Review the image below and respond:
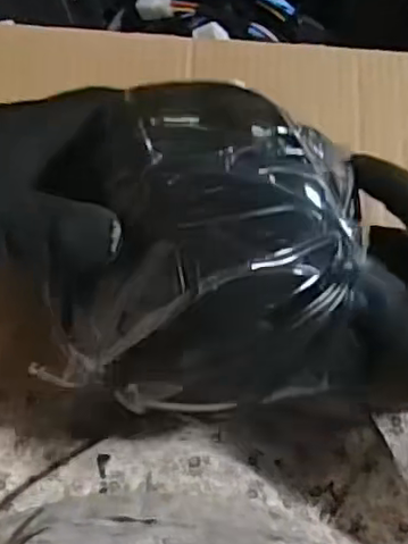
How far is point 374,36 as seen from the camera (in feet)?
2.02

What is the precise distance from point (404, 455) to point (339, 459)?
43 mm

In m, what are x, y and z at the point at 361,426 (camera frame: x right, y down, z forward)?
(0.087, 0.086, 0.387)

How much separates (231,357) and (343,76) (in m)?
0.18

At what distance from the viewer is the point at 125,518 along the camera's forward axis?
1.018 feet

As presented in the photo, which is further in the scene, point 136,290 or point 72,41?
point 72,41

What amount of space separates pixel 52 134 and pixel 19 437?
6.47 inches

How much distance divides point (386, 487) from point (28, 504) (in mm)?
187

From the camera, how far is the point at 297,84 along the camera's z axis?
42.0cm

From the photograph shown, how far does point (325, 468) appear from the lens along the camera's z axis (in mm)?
375

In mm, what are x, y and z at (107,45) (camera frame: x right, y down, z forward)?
(-58, -134, 414)

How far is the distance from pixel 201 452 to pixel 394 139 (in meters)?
0.22

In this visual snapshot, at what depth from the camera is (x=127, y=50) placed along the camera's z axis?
415mm

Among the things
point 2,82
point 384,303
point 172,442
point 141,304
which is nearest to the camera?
point 141,304

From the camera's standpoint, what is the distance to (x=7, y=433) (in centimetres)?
34.7

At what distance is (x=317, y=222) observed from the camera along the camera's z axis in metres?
0.25

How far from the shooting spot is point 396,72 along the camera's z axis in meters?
0.43

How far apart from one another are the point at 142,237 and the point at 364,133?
0.704ft

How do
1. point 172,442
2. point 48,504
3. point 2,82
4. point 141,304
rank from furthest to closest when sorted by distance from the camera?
point 2,82 > point 172,442 > point 48,504 > point 141,304

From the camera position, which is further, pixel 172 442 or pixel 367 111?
pixel 367 111

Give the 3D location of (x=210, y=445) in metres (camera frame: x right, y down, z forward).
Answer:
(0.003, 0.092, 0.364)

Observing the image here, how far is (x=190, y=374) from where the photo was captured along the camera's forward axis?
38.5 centimetres

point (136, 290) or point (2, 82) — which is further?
point (2, 82)
